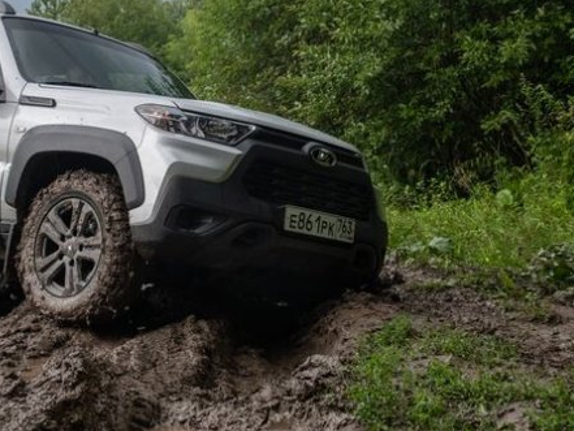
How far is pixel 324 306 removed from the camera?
583cm

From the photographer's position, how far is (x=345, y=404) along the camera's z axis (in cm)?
405

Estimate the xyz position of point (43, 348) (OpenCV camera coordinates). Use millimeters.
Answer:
(-1198, 654, 5013)

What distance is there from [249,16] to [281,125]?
13.0m

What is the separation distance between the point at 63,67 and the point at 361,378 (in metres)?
2.82

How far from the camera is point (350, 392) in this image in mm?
4109

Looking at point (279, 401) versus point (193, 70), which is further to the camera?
point (193, 70)

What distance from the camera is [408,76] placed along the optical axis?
12.5 meters

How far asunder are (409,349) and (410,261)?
304 cm

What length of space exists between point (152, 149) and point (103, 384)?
1372 mm

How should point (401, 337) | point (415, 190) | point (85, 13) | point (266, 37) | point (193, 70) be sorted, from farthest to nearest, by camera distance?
1. point (85, 13)
2. point (193, 70)
3. point (266, 37)
4. point (415, 190)
5. point (401, 337)

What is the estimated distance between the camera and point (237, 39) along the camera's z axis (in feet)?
60.9

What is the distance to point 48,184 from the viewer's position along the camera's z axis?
18.4 feet

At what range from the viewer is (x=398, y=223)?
9804 millimetres

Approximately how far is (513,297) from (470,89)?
5.86 m

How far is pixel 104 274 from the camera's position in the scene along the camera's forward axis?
513 centimetres

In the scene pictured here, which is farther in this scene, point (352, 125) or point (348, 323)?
point (352, 125)

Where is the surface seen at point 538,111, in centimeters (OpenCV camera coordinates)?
(261, -109, 1089)

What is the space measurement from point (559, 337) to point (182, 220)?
211 centimetres

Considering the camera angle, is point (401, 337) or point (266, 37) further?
point (266, 37)

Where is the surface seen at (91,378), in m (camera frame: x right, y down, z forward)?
(-0.79, 0.66, 4.16)

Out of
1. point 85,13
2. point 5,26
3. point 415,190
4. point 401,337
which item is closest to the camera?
point 401,337

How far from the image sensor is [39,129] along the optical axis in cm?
548
